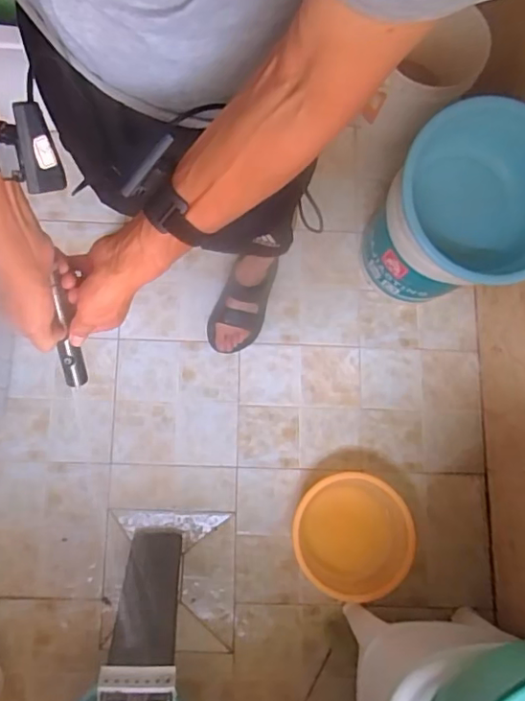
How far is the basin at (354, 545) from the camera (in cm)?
122.2
